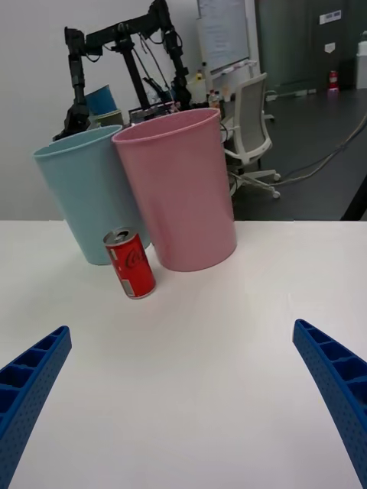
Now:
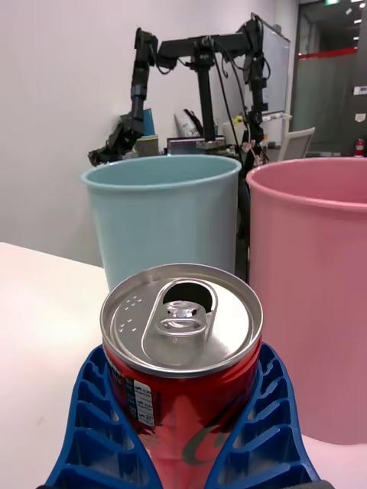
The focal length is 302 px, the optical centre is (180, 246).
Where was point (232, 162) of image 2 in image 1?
[120, 127]
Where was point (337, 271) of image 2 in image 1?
[149, 172]
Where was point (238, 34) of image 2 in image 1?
[148, 14]
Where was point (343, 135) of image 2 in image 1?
[316, 70]
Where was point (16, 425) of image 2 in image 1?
[28, 300]
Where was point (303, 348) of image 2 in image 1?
[157, 219]
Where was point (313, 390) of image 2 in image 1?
[170, 242]
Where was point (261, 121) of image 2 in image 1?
[185, 83]
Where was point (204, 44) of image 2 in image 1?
[120, 30]
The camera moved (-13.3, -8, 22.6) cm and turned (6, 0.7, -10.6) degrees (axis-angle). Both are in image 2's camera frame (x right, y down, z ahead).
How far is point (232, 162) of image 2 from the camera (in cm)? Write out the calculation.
Same point in image 1: (120, 127)
Lens distortion: small
Without the rotation = (120, 127) rotated by (-6, -0.7, 10.6) degrees = (138, 153)
Shift in x = 138 − 232 = -94 px
Pixels from centre = 138 − 180 = -42 px
Depth = (focal length × move right − pixels from centre × move ahead) / shift = (302 × (-13.3) − (-42) × 22.6) / (-94) = (-4016.6 − (-949.2)) / (-94) = -3067.4 / (-94) = 32.6 cm
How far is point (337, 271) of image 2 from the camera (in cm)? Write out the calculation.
Same point in image 1: (149, 172)
Lens distortion: small
Without the rotation = (149, 172) rotated by (-6, -0.7, 10.6) degrees = (157, 200)
Shift in x = 157 − 337 = -180 px
Pixels from centre = 157 − 180 = -23 px
Depth = (focal length × move right − pixels from centre × move ahead) / shift = (302 × (-13.3) − (-23) × 22.6) / (-180) = (-4016.6 − (-519.8)) / (-180) = -3496.8 / (-180) = 19.4 cm
